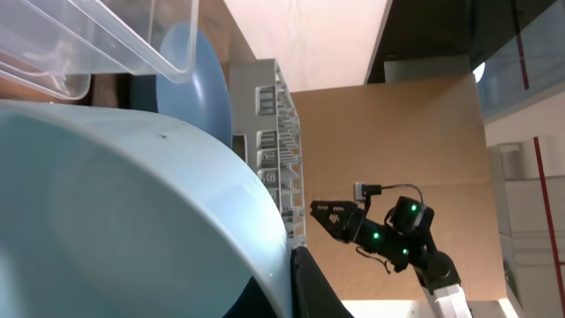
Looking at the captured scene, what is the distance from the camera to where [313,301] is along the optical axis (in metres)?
0.06

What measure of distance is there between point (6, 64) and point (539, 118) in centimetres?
302.6

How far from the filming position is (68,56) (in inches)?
7.35

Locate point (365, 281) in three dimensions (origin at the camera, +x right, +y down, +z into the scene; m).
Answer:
(0.305, 0.462, 1.086)

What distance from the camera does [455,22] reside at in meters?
1.12

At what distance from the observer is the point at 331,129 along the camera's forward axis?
114.3 centimetres

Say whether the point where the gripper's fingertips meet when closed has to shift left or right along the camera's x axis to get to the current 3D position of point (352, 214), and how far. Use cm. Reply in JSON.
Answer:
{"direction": "right", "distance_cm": 12.8}

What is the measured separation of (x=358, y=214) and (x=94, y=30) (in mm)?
490

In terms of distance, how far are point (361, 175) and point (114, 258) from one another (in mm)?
1063

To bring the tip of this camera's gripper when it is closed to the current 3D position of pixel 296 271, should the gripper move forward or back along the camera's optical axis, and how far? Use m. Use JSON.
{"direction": "back", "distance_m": 0.019}

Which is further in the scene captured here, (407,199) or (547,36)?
(547,36)

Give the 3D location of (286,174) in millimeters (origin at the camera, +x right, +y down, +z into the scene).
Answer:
(6, 52, 1023)

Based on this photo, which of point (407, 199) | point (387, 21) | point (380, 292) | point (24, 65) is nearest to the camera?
point (24, 65)

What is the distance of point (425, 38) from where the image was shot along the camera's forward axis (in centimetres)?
117.1

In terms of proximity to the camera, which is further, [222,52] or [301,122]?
[301,122]

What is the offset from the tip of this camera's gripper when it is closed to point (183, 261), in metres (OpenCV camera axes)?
(-0.041, 0.008, 0.022)

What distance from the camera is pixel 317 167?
1.13 m

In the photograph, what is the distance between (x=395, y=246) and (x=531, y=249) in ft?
9.64

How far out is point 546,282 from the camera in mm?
2519

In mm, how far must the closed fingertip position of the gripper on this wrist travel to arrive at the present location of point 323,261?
1081

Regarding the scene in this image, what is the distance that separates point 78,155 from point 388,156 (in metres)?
1.11

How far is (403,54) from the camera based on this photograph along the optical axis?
118.5 centimetres

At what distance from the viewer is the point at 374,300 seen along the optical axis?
1077 mm

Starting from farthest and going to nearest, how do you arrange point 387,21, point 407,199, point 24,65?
point 387,21
point 407,199
point 24,65

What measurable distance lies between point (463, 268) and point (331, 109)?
2.496ft

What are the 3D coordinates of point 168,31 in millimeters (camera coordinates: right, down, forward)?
(-85, -93, 208)

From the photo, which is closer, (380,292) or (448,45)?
(380,292)
